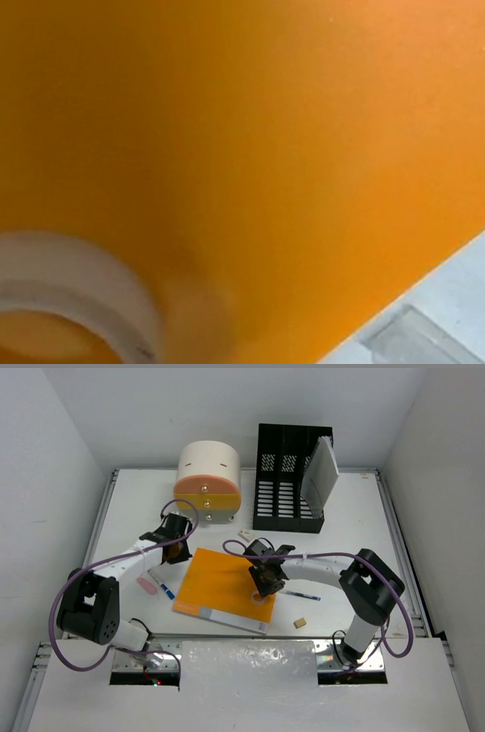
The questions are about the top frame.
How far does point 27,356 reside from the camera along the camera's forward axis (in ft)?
0.505

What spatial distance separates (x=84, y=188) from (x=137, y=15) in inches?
1.40

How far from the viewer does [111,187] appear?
139 mm

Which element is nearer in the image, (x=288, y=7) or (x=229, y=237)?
(x=288, y=7)

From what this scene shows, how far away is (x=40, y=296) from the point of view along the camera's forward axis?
132mm

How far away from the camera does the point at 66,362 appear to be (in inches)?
6.09

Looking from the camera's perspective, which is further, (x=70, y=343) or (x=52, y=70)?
(x=70, y=343)

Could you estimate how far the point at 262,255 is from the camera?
148 millimetres

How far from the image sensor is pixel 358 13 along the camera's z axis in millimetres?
126

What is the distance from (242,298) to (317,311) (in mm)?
17

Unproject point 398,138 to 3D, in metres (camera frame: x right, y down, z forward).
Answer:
(0.029, -0.008, 0.138)

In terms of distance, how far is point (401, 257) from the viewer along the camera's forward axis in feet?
0.493

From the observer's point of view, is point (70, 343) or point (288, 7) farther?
point (70, 343)

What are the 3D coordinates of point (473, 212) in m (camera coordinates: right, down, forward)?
(0.046, 0.006, 0.146)

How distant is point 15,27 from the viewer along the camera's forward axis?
123 millimetres

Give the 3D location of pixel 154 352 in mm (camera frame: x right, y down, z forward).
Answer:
(-18, 35, 143)

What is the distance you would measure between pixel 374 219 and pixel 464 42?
37 millimetres

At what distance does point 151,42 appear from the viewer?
126 millimetres

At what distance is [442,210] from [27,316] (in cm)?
9.0

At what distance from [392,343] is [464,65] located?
65 millimetres
